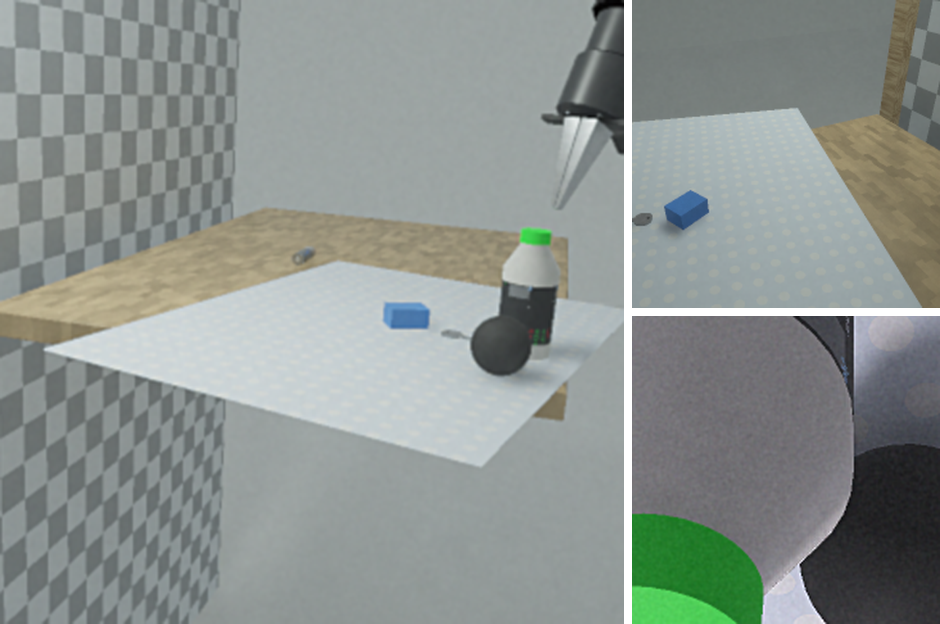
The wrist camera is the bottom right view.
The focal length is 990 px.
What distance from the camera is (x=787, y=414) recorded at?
5.77 inches

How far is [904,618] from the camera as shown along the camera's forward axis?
0.765 ft

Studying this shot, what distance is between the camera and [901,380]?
0.257m

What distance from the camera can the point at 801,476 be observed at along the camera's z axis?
0.487 ft
